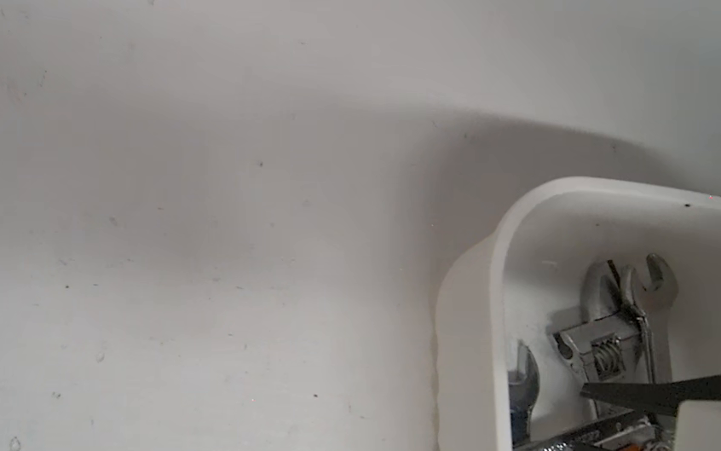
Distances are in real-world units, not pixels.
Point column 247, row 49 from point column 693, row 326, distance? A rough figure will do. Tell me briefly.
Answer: Roughly 27 cm in a straight line.
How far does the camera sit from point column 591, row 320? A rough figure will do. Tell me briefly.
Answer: 32 cm or so.
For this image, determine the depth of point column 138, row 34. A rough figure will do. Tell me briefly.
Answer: Somewhere near 28 cm.
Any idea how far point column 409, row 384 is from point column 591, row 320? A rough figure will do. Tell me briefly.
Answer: 11 cm or so.
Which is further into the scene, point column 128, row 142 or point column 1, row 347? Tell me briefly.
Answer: The farther one is point column 128, row 142.
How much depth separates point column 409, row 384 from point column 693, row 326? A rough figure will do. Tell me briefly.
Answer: I'd say 6 cm.
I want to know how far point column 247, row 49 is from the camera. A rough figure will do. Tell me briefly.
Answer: The depth is 30 cm.
